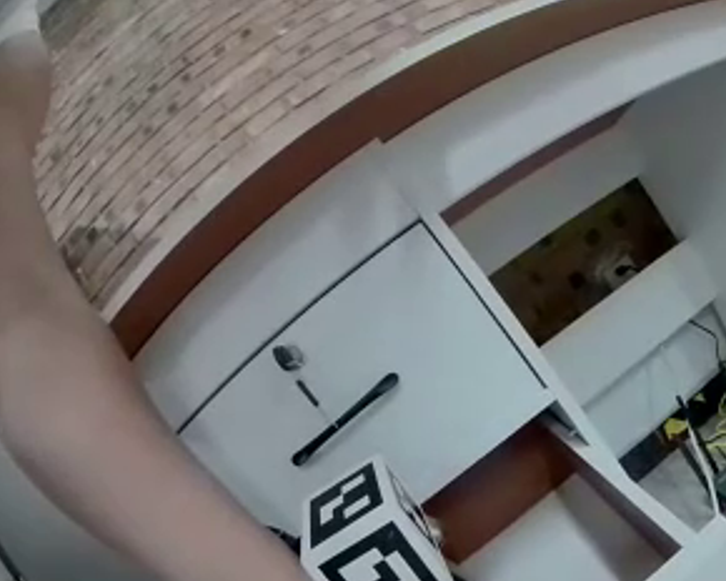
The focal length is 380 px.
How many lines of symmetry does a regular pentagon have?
A regular pentagon has five lines of symmetry.
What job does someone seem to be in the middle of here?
It looks like someone is opening or closing a drawer in a white cabinet.
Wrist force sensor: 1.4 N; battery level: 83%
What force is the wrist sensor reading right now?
1.4 N
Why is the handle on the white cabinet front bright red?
The handle on the white cabinet front is actually black, not red.
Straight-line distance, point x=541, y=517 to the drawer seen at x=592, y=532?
70 mm
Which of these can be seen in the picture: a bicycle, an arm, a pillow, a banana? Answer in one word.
Arm
